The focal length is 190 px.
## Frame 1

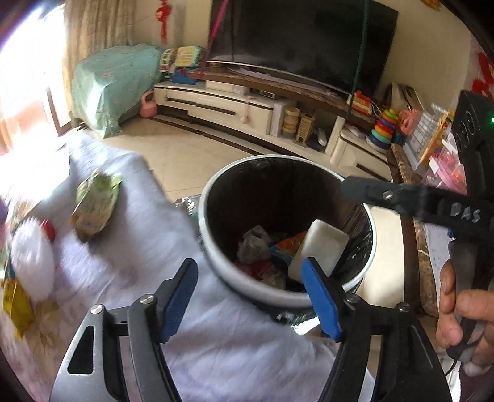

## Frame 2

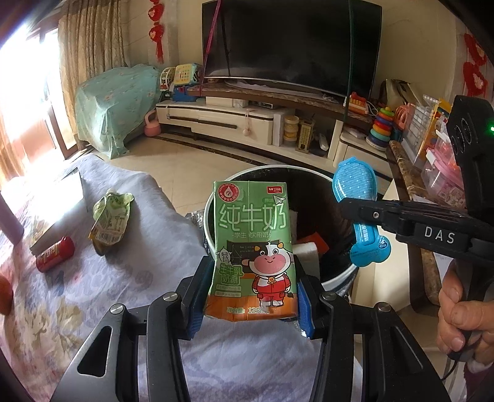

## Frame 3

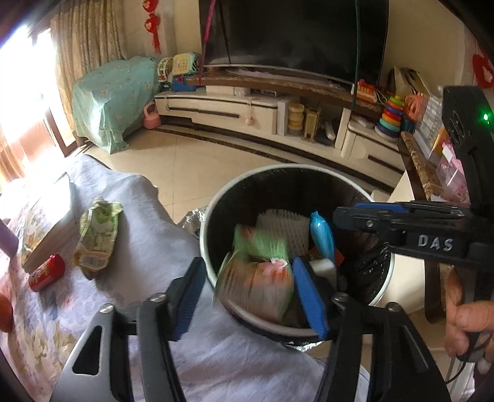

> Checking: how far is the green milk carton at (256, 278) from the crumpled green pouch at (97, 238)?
around 18.7 cm
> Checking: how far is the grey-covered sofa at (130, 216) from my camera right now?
around 21.2 cm
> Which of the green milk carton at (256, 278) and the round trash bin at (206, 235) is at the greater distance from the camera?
the round trash bin
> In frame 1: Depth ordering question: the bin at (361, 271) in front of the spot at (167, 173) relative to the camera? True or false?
true
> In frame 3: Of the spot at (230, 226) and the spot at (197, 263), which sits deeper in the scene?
the spot at (230, 226)
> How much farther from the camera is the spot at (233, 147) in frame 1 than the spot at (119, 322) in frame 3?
112.2 cm
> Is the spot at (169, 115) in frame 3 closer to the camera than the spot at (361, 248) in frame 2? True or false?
false
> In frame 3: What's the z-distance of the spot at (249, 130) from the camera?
around 113.1 cm
